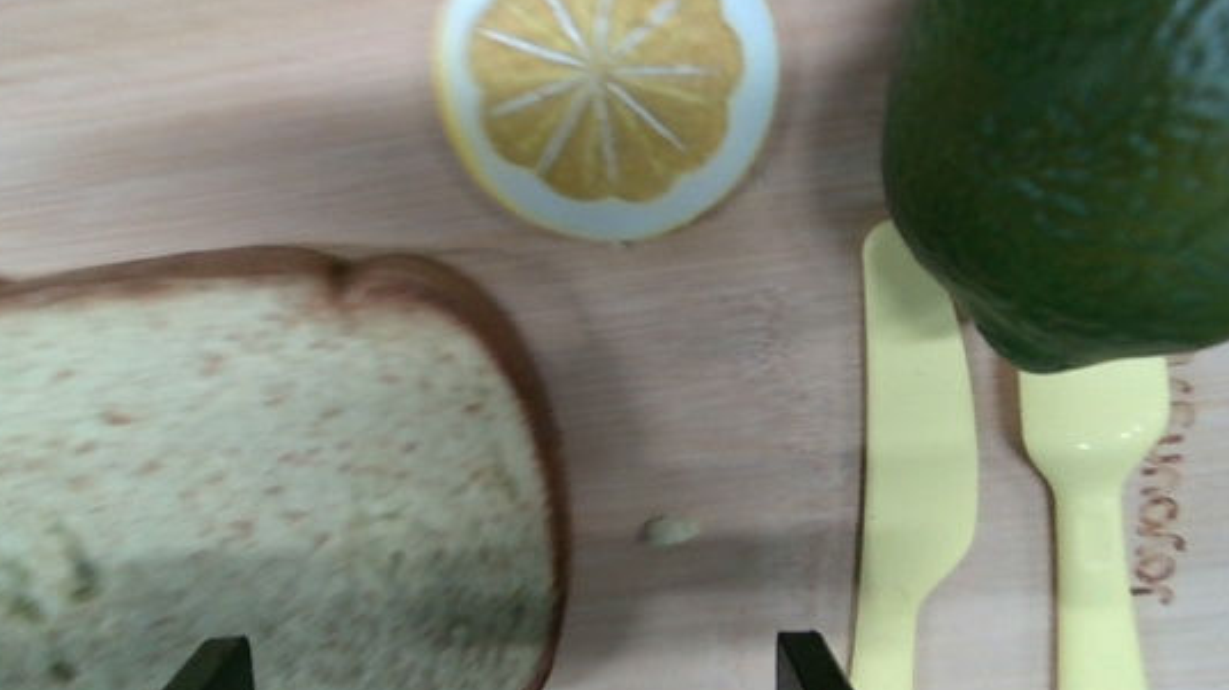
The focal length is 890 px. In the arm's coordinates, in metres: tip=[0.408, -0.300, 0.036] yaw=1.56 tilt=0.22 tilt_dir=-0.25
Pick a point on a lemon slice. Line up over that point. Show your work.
Lemon slice: at (606, 58)
Going straight down, the gripper lands at: (522, 613)
Error right in the image ≈ 0.016 m
Error up in the image ≈ 0.103 m
Image right, in the arm's axes = (cos(yaw), sin(yaw)) = (cos(1.56), sin(1.56)) = (0.011, 1.000)
Image up, in the arm's axes = (-sin(yaw), cos(yaw)) = (-1.000, 0.011)
Move = error right × image right + error up × image up = 0.016 × (0.011, 1.000) + 0.103 × (-1.000, 0.011) = (-0.103, 0.017) m
Goal = tip + move = (0.408, -0.300) + (-0.103, 0.017) = (0.305, -0.283) m
Length of the move = √((-0.103)² + 0.017²) = 0.104 m
Lined up before moving (within 0.02 m)? 0.104 ≥ 0.02, so no
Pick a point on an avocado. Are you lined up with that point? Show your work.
Avocado: at (1122, 44)
Going straight down, the gripper lands at: (522, 613)
Error right in the image ≈ 0.072 m
Error up in the image ≈ 0.107 m
Image right, in the arm's axes = (cos(yaw), sin(yaw)) = (cos(1.56), sin(1.56)) = (0.011, 1.000)
Image up, in the arm's axes = (-sin(yaw), cos(yaw)) = (-1.000, 0.011)
Move = error right × image right + error up × image up = 0.072 × (0.011, 1.000) + 0.107 × (-1.000, 0.011) = (-0.106, 0.073) m
Goal = tip + move = (0.408, -0.300) + (-0.106, 0.073) = (0.302, -0.227) m
Length of the move = √((-0.106)² + 0.073²) = 0.129 m
Lined up (within 0.02 m)? 0.129 ≥ 0.02, so no
